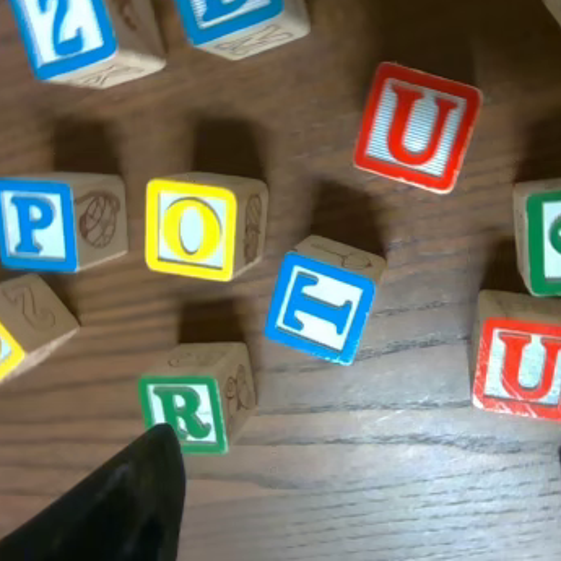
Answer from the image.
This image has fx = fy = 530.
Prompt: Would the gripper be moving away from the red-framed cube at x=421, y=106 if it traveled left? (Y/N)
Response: Y

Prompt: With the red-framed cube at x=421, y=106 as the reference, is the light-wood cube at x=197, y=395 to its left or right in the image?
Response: left

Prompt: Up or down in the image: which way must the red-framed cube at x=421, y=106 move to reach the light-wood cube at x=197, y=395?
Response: down

